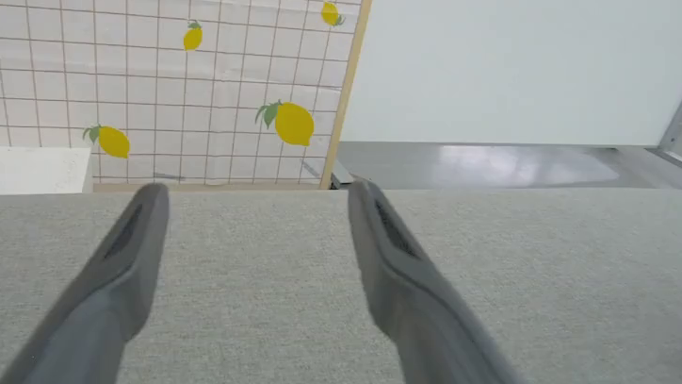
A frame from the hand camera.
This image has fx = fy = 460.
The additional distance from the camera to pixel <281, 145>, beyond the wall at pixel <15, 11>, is 301mm.
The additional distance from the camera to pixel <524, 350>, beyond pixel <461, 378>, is 194mm.
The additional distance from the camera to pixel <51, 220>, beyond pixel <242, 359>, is 56mm.
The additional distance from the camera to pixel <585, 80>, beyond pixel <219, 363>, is 1125mm.
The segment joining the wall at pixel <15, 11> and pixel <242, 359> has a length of 671mm.
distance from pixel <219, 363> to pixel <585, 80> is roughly 1366mm
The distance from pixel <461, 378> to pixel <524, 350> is 215mm.
